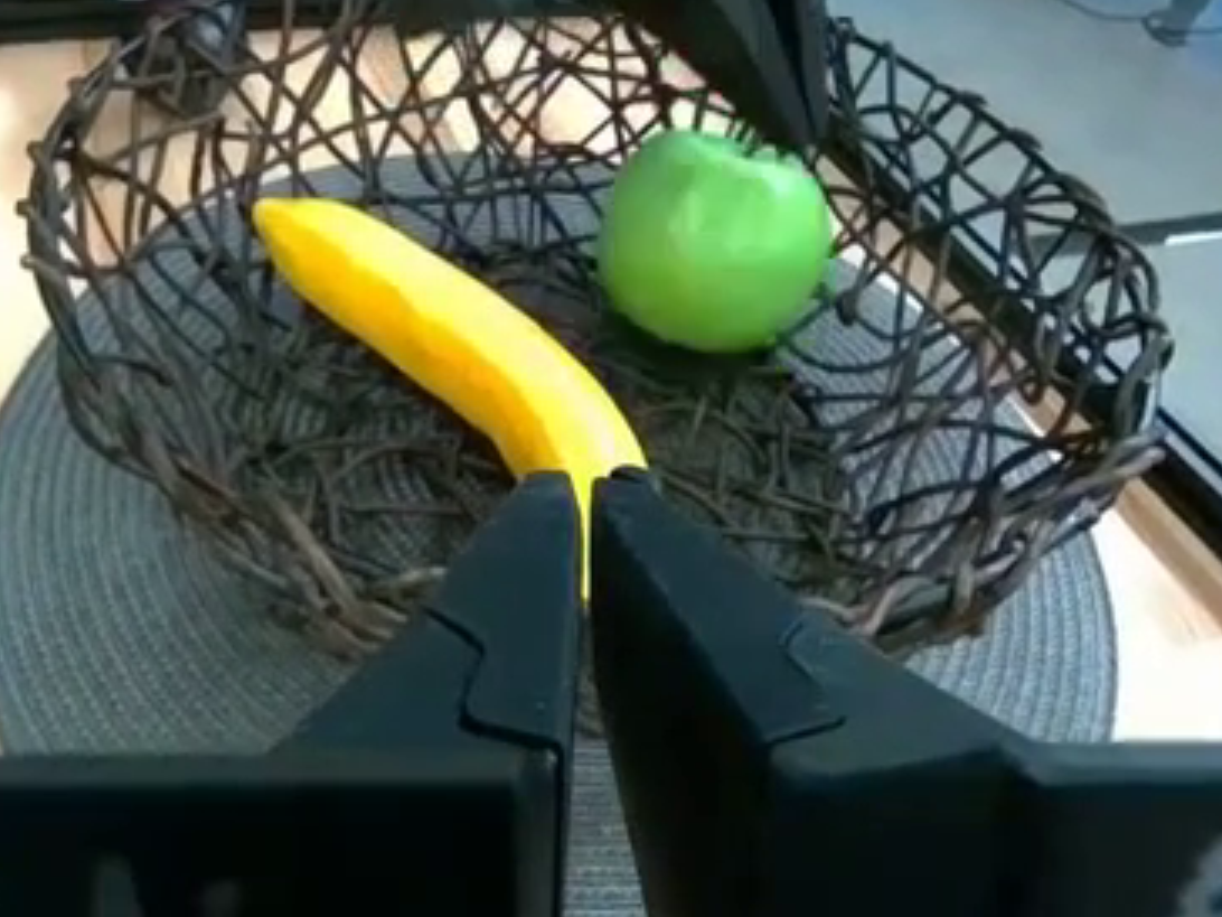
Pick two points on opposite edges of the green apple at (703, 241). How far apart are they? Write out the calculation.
Physical size ≈ 8.2 cm
Edges: (604, 222), (834, 268)
Apparent size = √((834 - 604)² + (268 - 222)²) = 235 px
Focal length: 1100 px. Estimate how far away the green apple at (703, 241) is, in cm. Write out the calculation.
Distance = focal length × physical size / apparent size = 1100 × 8.2 / 235 = 38.4 cm
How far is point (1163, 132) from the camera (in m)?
2.38
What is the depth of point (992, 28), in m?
2.71
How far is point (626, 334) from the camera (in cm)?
41.0
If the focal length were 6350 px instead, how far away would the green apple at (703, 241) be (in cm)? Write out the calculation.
Distance = focal length × physical size / apparent size = 6350 × 8.2 / 235 = 221.6 cm
